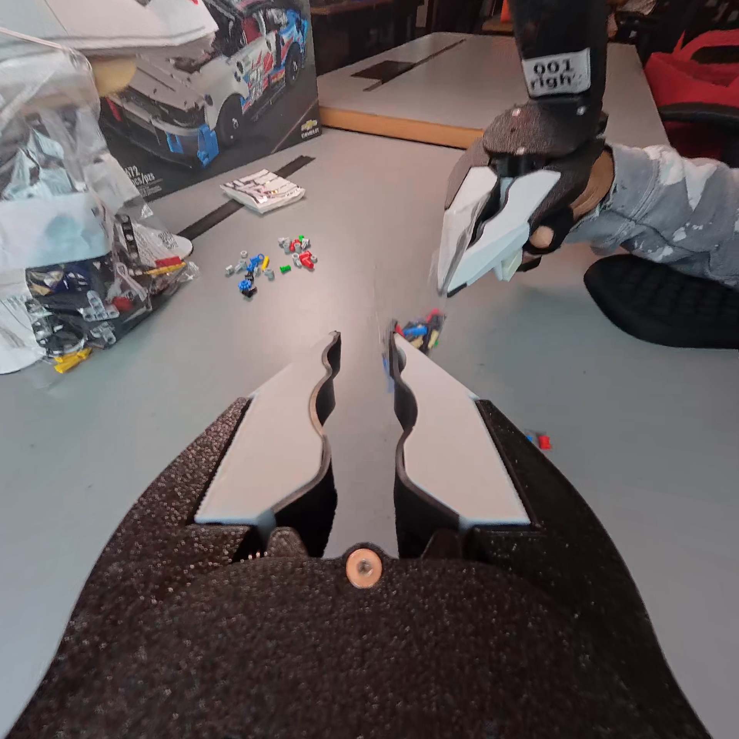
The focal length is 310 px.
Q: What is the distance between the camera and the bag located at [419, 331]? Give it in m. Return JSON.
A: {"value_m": 0.199}
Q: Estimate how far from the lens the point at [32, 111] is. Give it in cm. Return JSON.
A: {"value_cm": 18.9}
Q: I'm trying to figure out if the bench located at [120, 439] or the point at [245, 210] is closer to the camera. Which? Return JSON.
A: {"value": "bench located at [120, 439]"}
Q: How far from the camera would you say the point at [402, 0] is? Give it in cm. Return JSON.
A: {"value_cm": 305.3}
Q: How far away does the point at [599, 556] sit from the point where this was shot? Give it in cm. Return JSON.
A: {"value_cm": 5.7}
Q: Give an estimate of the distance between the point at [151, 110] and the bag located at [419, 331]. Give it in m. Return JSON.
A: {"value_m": 0.485}
